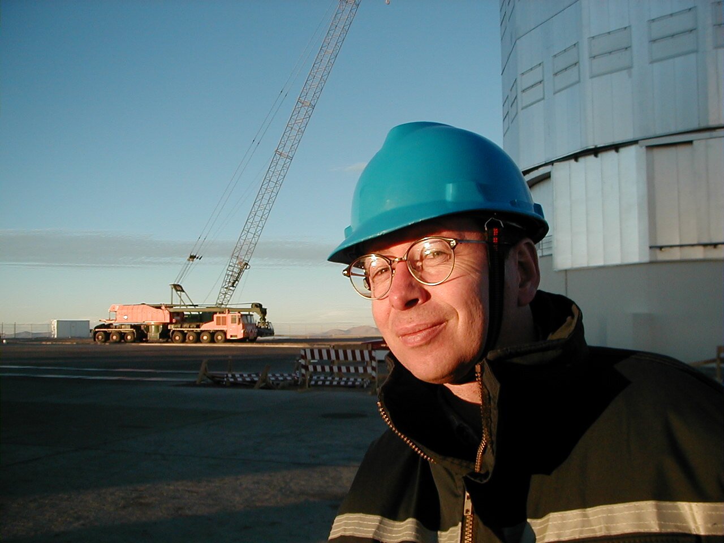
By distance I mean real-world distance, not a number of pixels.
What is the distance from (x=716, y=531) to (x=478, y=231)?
86cm

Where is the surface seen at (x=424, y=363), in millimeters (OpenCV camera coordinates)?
(164, 242, 1618)

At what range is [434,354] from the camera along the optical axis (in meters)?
1.60

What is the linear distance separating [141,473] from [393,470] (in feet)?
18.2

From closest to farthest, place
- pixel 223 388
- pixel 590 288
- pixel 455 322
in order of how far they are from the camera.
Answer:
pixel 455 322 → pixel 223 388 → pixel 590 288

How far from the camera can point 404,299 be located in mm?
1633

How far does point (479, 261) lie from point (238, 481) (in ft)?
17.2

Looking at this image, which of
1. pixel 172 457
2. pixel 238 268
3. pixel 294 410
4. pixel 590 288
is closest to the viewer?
pixel 172 457

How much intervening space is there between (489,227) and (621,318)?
17839 mm

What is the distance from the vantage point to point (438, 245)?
64.2 inches

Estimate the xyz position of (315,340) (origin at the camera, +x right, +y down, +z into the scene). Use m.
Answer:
(-4.27, 6.34, 56.50)

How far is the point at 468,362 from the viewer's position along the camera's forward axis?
1.61 meters

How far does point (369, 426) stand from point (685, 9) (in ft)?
48.2

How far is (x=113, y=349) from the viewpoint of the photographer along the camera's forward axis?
34.2 metres

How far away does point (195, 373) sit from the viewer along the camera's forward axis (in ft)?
59.8

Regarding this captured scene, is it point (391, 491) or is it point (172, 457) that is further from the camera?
point (172, 457)

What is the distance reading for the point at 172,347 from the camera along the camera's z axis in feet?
130

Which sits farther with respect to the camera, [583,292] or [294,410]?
[583,292]

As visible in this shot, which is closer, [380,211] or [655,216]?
[380,211]

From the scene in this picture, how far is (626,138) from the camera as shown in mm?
17391

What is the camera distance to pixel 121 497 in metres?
5.62

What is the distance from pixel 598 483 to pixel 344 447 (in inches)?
264

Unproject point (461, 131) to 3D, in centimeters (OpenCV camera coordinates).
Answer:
(30, -42, 186)
